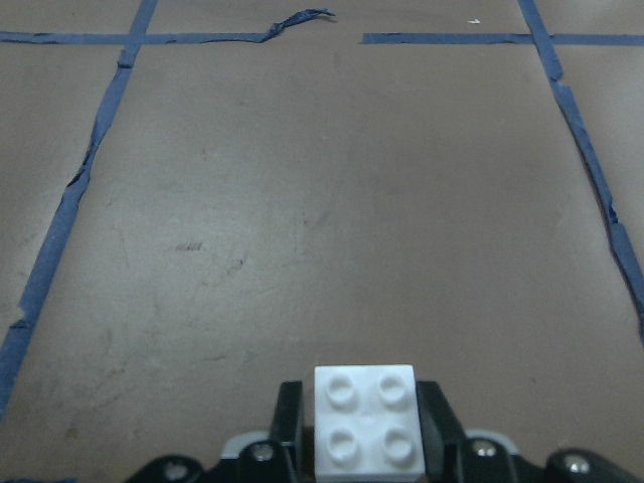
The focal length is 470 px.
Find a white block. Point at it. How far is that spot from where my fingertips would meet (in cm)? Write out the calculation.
Where the fingertips would meet: pixel (358, 410), depth ≈ 16.0 cm
White block: pixel (367, 427), depth ≈ 13.9 cm
Forward = object depth − fingertip depth = 13.9 − 16.0 = -2.1 cm
Right of the fingertips ≈ 0.1 cm
Down from the fingertips ≈ -0.3 cm
Total distance = √(forward² + right² + down²) = √((-2.1)² + 0.1² + (-0.3)²) = 2.1 cm
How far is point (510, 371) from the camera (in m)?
0.17
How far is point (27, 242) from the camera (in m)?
0.20
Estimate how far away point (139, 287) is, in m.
0.19
